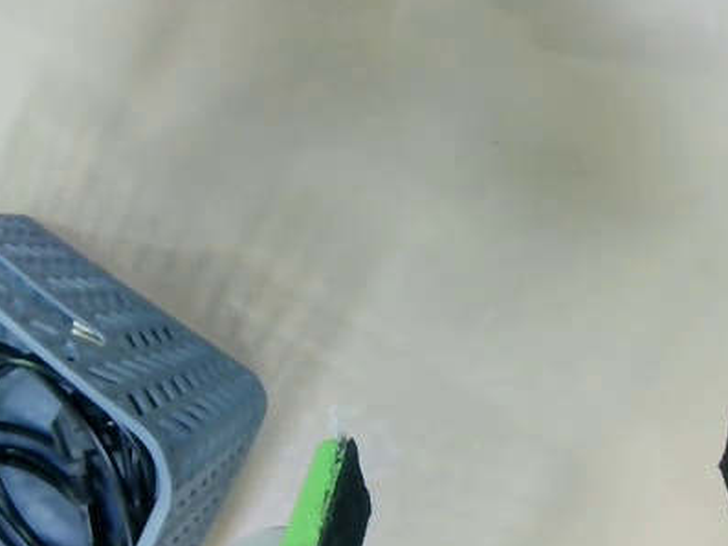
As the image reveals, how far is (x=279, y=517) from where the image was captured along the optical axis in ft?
1.128

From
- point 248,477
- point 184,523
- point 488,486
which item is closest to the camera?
point 184,523

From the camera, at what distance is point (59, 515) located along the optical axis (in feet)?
1.218

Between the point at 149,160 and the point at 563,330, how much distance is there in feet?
0.768

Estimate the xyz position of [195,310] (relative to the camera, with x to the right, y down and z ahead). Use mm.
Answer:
(-90, 20, 347)

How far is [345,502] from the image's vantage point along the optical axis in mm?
122

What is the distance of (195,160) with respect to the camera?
342 mm

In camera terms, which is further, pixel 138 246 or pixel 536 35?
pixel 138 246

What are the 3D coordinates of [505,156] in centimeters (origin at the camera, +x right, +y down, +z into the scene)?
(6.7, -5.5, 30.9)

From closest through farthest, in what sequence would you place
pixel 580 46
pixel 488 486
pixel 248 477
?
pixel 580 46
pixel 488 486
pixel 248 477

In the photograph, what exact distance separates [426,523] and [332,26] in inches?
10.20

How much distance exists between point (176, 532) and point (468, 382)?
0.153 meters

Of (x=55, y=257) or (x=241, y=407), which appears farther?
(x=55, y=257)

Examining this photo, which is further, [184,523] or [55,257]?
[55,257]

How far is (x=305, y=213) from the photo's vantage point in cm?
33.1

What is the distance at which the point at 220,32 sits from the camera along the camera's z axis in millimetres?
336

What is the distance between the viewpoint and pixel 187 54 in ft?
1.116

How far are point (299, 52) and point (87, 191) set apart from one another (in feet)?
0.478

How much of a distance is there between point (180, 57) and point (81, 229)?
11.3cm

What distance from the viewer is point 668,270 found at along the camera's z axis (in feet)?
0.968

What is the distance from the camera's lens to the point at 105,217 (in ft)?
1.169

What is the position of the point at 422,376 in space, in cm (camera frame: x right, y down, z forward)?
(2.9, 5.1, 32.3)

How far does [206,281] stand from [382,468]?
0.133 m
